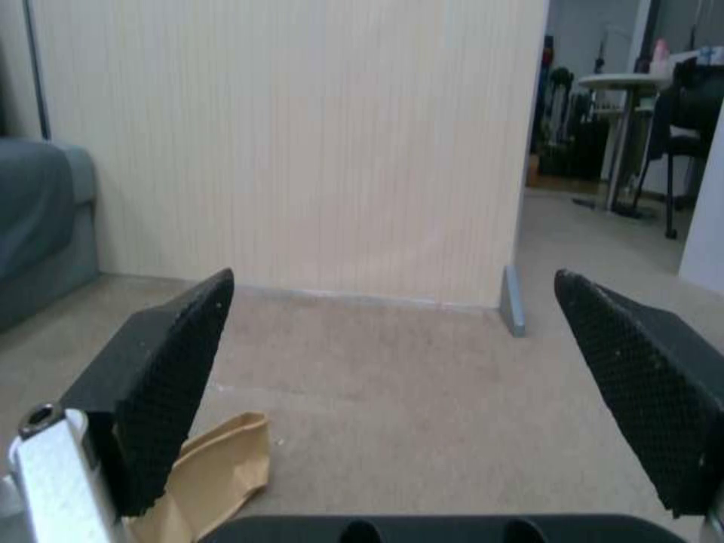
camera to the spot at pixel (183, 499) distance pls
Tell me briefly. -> Maybe 43.1 cm.
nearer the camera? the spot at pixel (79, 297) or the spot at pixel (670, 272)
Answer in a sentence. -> The spot at pixel (79, 297) is nearer.
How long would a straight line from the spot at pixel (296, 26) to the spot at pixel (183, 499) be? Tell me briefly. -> 83.2 cm
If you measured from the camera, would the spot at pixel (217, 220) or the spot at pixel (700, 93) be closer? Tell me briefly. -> Should be the spot at pixel (217, 220).
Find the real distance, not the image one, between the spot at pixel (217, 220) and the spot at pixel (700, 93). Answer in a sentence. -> They're about 281.1 cm apart.
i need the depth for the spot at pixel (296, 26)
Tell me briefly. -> Estimated at 92.9 cm.
